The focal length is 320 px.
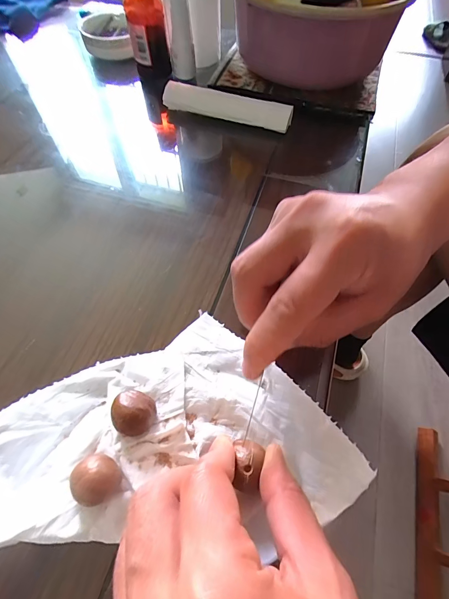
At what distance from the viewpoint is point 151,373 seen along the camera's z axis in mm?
209

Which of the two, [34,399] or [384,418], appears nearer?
[34,399]

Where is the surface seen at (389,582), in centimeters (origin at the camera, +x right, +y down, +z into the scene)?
(28.8, 48.8, 56.2)

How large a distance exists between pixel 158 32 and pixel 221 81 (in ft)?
0.291

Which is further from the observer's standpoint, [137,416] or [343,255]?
[137,416]

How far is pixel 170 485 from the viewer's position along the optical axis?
0.147m

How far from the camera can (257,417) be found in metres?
0.194

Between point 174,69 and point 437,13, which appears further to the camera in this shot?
point 437,13

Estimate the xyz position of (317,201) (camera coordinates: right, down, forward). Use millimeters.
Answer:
(48, -50, 158)

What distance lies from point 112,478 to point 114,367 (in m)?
0.065

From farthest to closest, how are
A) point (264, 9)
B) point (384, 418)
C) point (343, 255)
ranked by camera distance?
point (384, 418) → point (264, 9) → point (343, 255)

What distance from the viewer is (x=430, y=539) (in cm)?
55.6

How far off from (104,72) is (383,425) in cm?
80.9

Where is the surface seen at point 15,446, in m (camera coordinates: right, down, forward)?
(-0.119, 0.084, 0.191)

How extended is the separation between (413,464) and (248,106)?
2.337 ft

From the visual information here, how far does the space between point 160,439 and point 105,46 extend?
1.549 feet

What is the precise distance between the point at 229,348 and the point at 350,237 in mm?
111

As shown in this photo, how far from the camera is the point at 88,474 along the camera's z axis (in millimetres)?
167

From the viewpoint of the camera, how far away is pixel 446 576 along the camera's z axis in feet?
1.790

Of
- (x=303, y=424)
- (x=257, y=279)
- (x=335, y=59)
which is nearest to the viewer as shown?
(x=257, y=279)

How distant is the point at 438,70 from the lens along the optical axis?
5.733 ft

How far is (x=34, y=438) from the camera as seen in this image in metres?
0.194

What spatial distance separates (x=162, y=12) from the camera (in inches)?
13.65
